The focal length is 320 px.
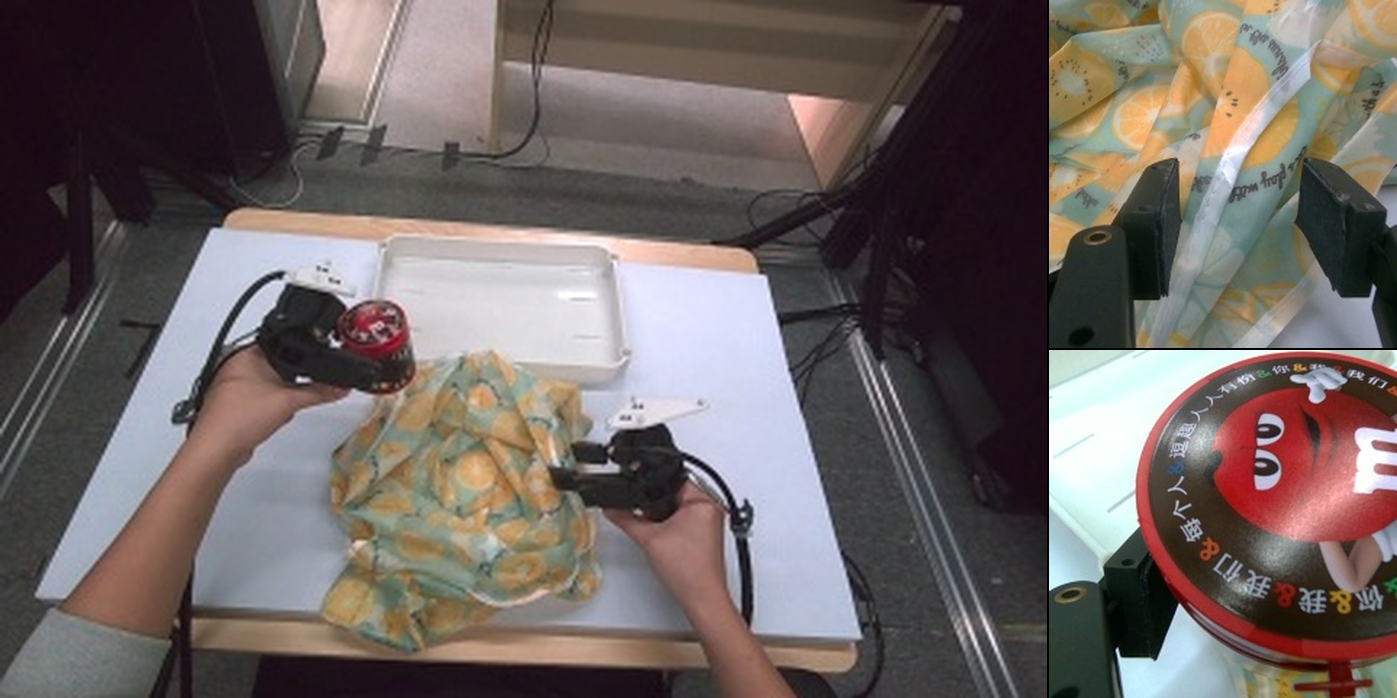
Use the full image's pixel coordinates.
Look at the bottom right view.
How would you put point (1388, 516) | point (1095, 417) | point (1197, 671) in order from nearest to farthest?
point (1388, 516) → point (1197, 671) → point (1095, 417)

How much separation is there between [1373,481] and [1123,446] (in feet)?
0.76

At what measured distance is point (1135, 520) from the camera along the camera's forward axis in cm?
22.8

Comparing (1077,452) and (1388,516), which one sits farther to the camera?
(1077,452)

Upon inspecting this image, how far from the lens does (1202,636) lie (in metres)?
0.20

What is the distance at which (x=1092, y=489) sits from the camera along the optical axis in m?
0.24

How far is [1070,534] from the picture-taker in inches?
8.82

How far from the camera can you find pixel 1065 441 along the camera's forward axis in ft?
0.84

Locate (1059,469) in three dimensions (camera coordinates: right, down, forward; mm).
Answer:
(-118, -40, 245)

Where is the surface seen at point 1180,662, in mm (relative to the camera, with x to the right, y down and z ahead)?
(-25, 82, 189)

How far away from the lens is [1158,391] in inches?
11.33

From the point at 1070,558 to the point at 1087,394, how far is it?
0.15 metres

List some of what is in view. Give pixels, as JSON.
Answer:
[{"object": "round red-lidded candy tin", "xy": [1322, 506]}]

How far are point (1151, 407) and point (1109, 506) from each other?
100 mm

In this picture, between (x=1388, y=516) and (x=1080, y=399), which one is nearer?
(x=1388, y=516)

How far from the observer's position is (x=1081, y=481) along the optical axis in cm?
24.1

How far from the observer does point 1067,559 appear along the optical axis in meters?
0.22

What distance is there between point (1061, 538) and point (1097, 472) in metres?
0.06
